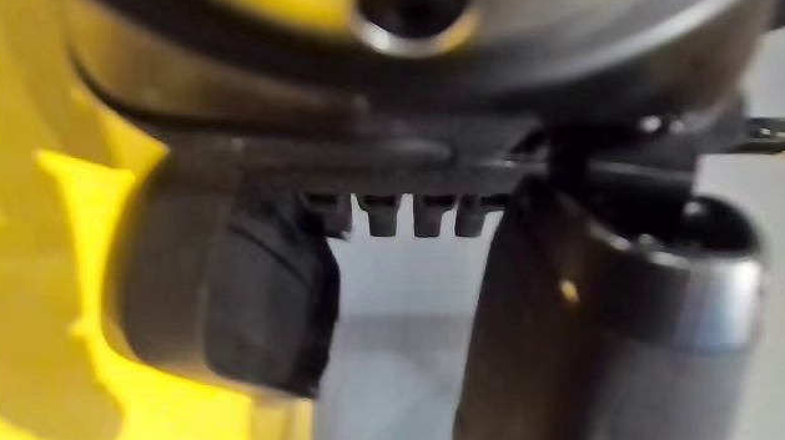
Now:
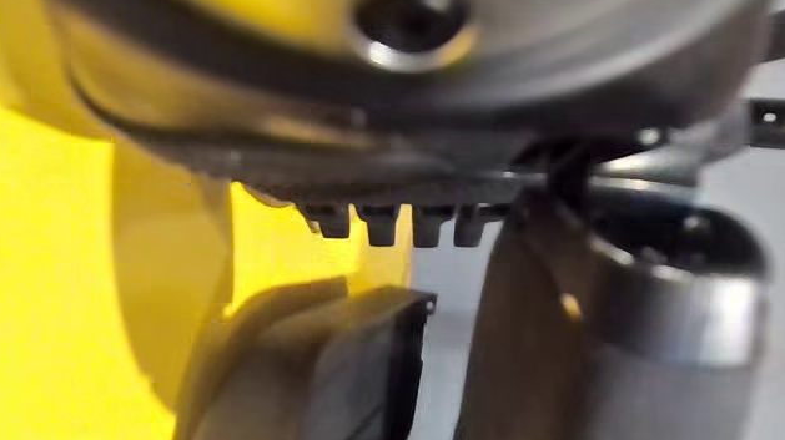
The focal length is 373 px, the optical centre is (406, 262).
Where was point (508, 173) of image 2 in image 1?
on the gripper
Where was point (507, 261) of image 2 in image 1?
on the gripper
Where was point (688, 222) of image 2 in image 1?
on the gripper
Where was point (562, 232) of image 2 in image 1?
on the gripper
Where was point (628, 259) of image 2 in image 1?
on the gripper
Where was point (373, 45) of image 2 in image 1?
moved
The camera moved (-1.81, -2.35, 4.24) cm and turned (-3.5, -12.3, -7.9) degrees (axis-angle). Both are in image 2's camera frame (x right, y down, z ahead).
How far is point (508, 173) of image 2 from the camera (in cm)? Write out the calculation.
Same point in image 1: it moves with the camera, so can't triangulate
Depth by eye: about 6.1 cm
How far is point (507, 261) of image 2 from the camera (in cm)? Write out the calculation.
Same point in image 1: it moves with the camera, so can't triangulate
Depth by eye: about 6.2 cm
